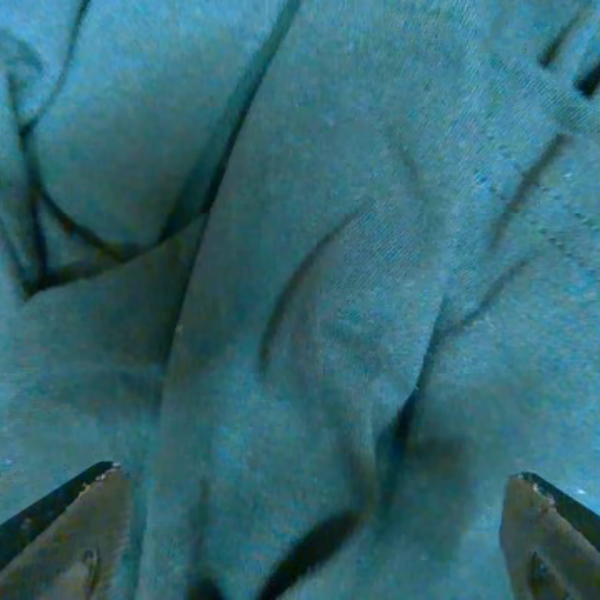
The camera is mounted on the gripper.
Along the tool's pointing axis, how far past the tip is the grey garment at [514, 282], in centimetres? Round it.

4

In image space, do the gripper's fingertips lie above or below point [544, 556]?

above

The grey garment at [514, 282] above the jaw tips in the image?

yes

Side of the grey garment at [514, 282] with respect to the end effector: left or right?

right

